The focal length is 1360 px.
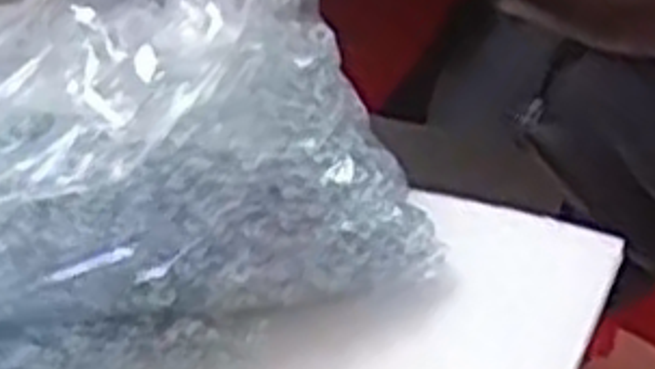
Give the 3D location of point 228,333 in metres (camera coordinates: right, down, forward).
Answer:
(-0.030, 0.045, 0.414)

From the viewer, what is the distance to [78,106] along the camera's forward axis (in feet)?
1.250

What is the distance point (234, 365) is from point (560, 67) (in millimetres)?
403

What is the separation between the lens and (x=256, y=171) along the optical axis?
1.334 feet

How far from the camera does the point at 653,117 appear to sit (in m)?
0.740

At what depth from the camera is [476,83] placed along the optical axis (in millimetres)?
769

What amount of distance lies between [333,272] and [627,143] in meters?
0.364

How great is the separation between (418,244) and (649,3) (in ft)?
1.259

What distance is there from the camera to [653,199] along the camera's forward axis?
29.78 inches

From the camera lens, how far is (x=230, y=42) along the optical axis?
1.328 feet

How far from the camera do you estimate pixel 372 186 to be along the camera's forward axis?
42.1 centimetres

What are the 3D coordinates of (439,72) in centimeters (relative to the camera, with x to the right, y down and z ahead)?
(6.1, -6.1, 74.2)

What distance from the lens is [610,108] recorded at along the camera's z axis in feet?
2.446

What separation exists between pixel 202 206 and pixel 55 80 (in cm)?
5.6

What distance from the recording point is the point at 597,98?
2.448 ft

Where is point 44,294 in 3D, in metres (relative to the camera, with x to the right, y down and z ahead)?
(-0.083, 0.032, 0.400)

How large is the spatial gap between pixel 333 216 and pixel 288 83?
1.72 inches
